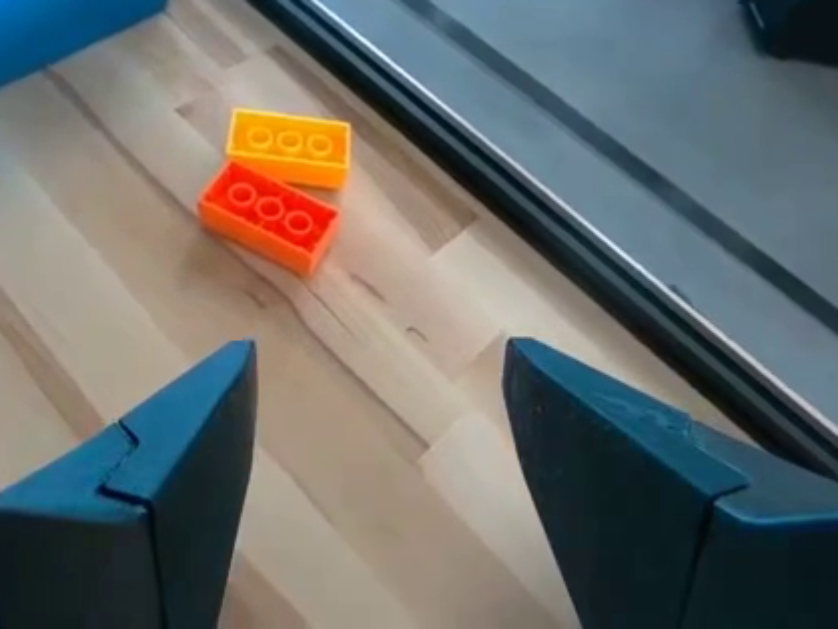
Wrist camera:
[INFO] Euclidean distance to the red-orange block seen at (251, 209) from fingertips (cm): 23.0
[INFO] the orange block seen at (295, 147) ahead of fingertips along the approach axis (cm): 25.2
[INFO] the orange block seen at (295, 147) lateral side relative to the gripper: left
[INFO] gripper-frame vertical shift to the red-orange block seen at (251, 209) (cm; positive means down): 3.4
